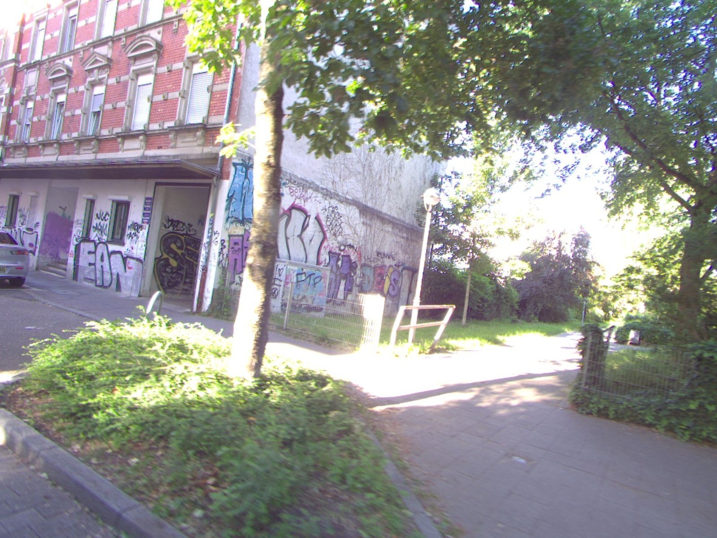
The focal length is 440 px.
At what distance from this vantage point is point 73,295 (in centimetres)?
1261

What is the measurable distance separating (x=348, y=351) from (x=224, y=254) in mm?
4666

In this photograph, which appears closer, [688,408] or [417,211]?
[688,408]

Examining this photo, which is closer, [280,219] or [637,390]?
[280,219]

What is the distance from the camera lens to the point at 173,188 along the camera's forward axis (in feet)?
44.7

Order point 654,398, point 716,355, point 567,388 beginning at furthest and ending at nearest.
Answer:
point 567,388 > point 654,398 > point 716,355

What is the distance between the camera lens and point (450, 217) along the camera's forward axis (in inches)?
738

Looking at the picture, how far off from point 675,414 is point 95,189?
668 inches

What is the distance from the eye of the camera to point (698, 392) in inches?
225

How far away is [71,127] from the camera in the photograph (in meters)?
17.0

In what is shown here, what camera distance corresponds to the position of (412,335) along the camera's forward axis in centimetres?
1197

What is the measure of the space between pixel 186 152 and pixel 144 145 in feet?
7.53

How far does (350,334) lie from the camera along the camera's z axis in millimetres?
10434

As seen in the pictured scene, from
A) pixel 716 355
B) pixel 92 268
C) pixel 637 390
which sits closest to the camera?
pixel 716 355

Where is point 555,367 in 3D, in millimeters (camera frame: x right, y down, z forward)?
(4953, 2383, 10819)

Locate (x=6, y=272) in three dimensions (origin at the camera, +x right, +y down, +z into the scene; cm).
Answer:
(-893, 10, 1177)

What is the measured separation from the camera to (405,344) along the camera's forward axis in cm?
989

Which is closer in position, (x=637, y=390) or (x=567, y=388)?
(x=637, y=390)

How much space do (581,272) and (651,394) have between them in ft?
91.2

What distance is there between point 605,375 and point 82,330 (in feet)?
30.2

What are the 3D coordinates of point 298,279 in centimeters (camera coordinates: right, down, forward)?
(-175, 32, 1317)

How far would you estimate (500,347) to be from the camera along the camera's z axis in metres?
13.8

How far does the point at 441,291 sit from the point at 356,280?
6.00 metres
